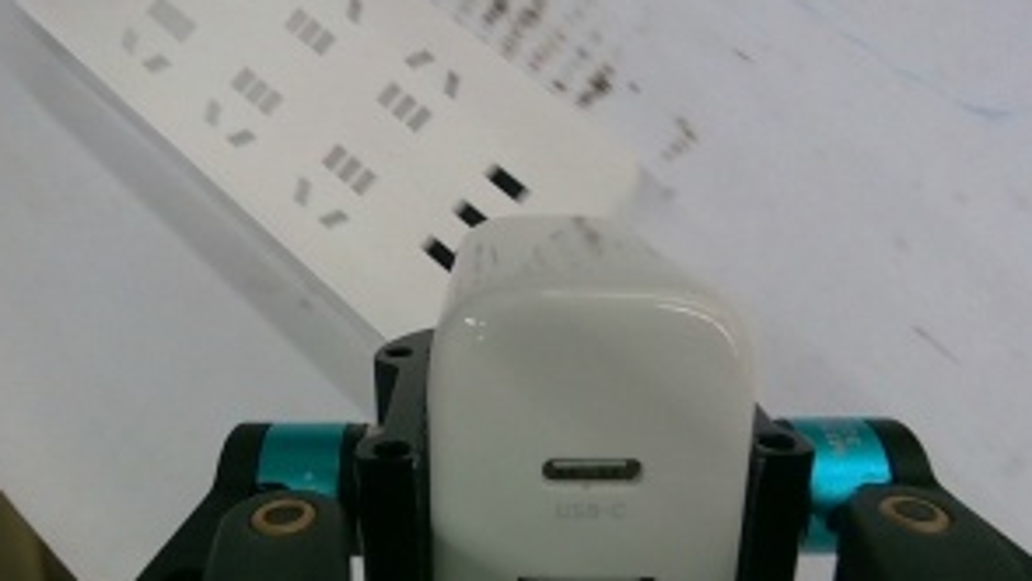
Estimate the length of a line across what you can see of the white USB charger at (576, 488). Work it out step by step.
Real span ≈ 3.1 cm
Edge pixels: (432, 488), (746, 488)
Apparent span = 746 − 432 = 314 px
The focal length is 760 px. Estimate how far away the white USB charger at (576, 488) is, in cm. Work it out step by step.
Depth = focal length × real span ÷ apparent span = 760 × 3.1 ÷ 314 = 7.5 cm
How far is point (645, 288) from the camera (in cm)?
7.1
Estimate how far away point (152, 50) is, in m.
0.247
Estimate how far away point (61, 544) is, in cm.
25.8
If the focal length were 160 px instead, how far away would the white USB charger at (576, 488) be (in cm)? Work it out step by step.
Depth = focal length × real span ÷ apparent span = 160 × 3.1 ÷ 314 = 1.6 cm
